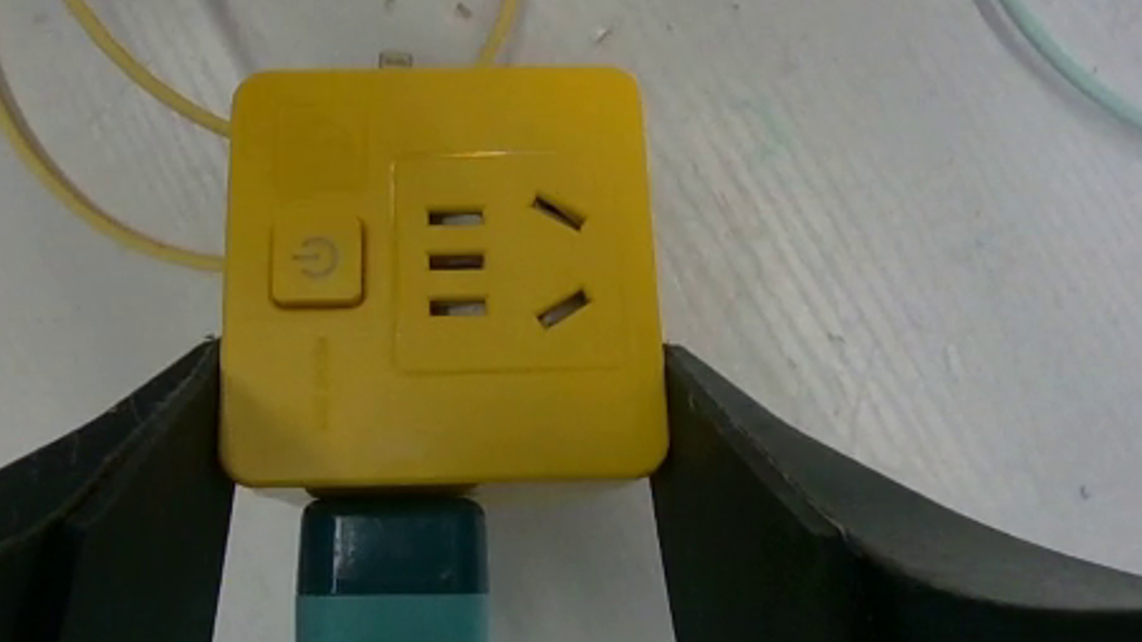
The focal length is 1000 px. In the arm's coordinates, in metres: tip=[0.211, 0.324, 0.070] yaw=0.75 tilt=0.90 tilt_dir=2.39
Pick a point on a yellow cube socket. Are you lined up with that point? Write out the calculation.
Yellow cube socket: pixel (443, 296)
Spot straight below the gripper: (445, 370)
Gap right in the image ≈ 0.002 m
Gap up in the image ≈ 0.011 m
Image right, in the arm's axes = (cos(yaw), sin(yaw)) = (cos(0.75), sin(0.75)) = (0.732, 0.682)
Image up, in the arm's axes = (-sin(yaw), cos(yaw)) = (-0.682, 0.732)
Move = gap right * image right + gap up * image up = 0.002 * (0.732, 0.682) + 0.011 * (-0.682, 0.732) = (-0.006, 0.009) m
Goal = tip + move = (0.211, 0.324) + (-0.006, 0.009) = (0.205, 0.333) m
Distance to move = sqrt((-0.006)^2 + 0.009^2) = 0.011 m
Lined up (within 0.02 m)? 0.011 < 0.02, so yes
